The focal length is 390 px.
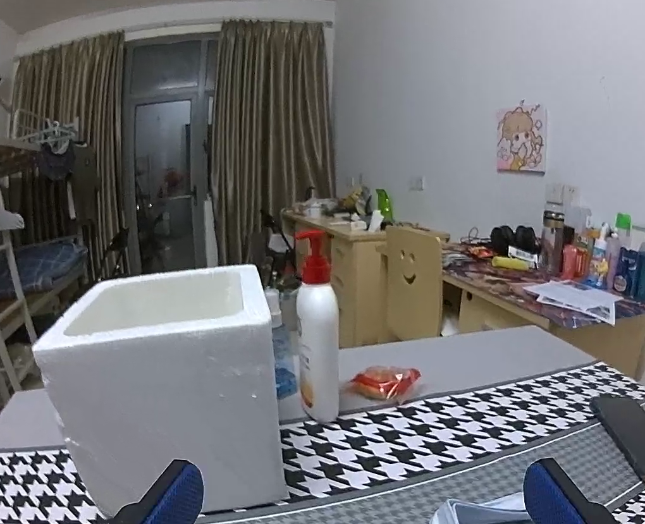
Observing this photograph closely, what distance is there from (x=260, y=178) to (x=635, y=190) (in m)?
3.24

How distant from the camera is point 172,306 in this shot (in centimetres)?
37.7

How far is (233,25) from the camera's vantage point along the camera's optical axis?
3.34 metres

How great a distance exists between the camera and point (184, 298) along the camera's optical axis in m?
0.38

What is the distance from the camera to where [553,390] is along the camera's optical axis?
43.0 cm

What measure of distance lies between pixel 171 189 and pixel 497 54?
3130mm

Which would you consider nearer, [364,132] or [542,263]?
[542,263]

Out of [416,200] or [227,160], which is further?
[227,160]

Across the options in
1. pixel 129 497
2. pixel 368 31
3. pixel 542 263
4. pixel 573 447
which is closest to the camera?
pixel 129 497

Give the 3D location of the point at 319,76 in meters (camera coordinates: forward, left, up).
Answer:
(3.706, 0.072, 1.935)

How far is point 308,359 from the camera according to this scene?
1.244 ft

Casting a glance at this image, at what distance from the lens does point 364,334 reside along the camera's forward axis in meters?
1.98

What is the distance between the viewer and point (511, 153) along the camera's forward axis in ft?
5.03

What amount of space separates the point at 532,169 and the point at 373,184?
1664 mm

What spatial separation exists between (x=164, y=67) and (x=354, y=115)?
2018mm

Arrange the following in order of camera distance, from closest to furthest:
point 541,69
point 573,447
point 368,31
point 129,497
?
point 129,497 < point 573,447 < point 541,69 < point 368,31

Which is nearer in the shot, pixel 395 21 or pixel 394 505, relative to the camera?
pixel 394 505

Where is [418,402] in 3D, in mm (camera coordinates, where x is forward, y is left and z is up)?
(421, -111, -162)

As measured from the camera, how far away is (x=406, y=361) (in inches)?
20.82

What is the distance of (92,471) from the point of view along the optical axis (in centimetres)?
22.8

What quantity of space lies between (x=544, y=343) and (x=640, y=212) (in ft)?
2.61

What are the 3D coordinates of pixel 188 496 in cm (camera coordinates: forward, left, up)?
(8.8, 3.9, -6.1)

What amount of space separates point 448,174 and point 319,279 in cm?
185.9
